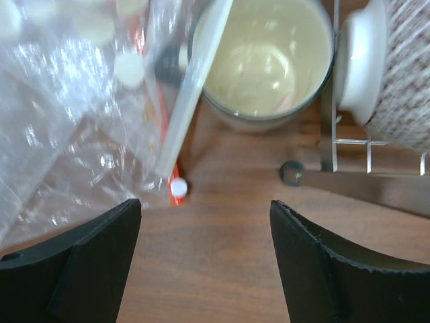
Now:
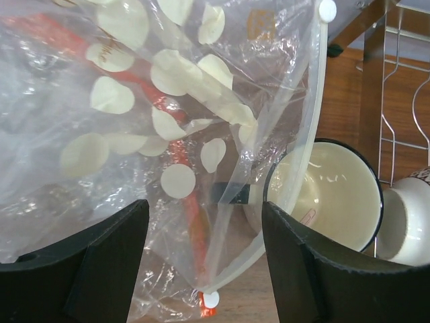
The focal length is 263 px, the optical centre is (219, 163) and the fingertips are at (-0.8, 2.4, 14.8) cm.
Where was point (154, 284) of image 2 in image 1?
[121, 173]
